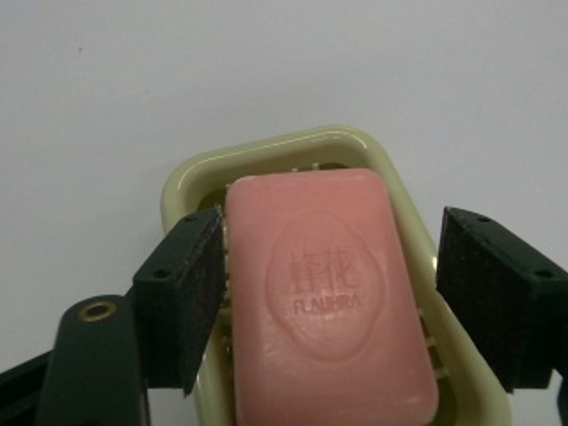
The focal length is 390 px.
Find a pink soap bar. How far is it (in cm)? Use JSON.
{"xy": [334, 368], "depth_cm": 7.9}
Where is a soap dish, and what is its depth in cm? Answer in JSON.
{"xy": [331, 146], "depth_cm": 14.8}
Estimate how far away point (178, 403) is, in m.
0.126
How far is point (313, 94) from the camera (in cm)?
19.6
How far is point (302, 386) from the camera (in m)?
0.078
